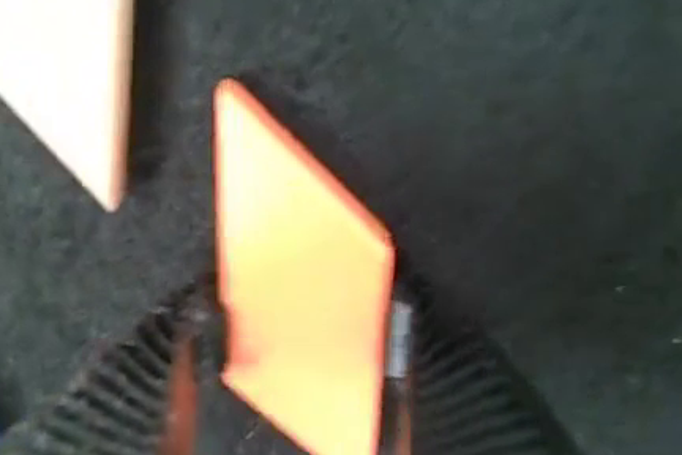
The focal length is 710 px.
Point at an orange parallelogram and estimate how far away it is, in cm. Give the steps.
Pixel: (296, 229)
Opposite edges: (217, 288), (394, 284)
Apparent size = √((394 - 217)² + (288 - 284)²) = 177 px
Real size ≈ 2.8 cm
Distance = focal length · real size / apparent size = 710 · 2.8 / 177 = 11.2 cm
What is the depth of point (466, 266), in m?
0.117
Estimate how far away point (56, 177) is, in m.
0.112
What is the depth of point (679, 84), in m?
0.104
